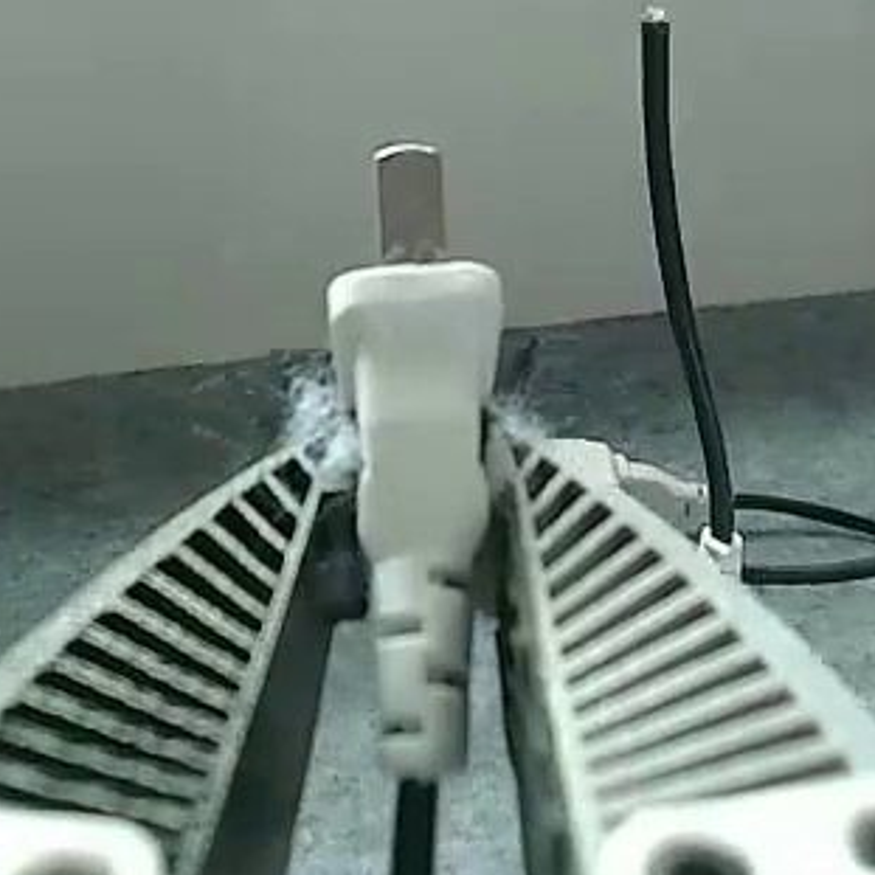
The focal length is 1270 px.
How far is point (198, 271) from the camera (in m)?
0.467
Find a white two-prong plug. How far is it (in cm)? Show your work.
Position in the image: (414, 386)
Opposite edges: (414, 147), (414, 777)
Size in pixels = 777 − 147 = 630 px
True size ≈ 6.1 cm
Distance from the camera = focal length × true size / size in pixels = 1270 × 6.1 / 630 = 12.3 cm
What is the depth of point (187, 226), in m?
0.460
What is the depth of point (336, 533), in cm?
11.8
